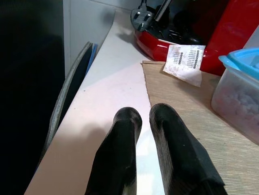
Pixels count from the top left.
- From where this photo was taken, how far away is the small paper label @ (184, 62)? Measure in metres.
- About 0.335 metres from the camera.
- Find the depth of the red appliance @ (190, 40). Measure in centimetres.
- Roughly 36.0 centimetres from the viewpoint.
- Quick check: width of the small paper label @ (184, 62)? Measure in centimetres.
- 7.1 centimetres wide.
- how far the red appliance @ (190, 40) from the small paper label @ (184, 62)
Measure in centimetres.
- 6.2 centimetres or so.
